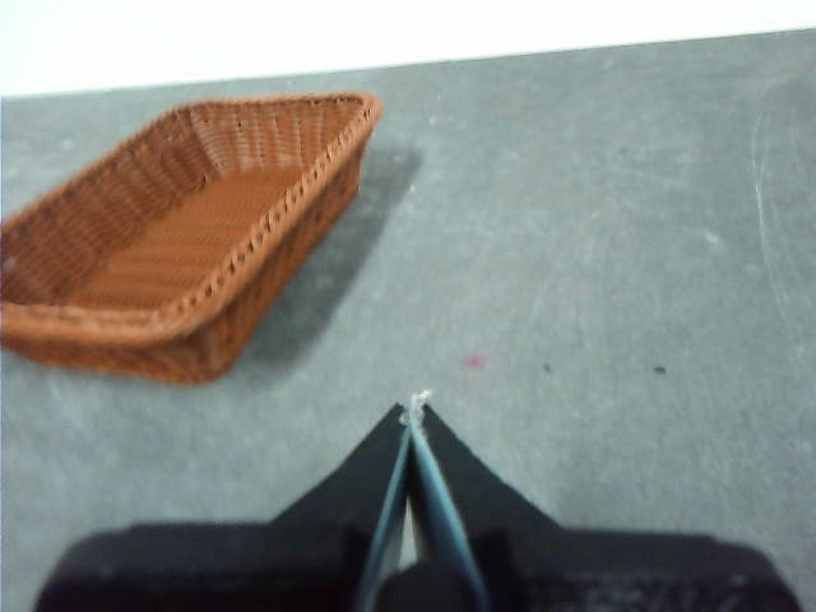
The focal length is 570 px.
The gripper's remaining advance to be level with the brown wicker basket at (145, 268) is 0.273 metres.
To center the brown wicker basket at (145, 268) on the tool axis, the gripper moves 0.191 metres to the left and 0.051 metres down.
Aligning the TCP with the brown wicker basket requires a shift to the left.
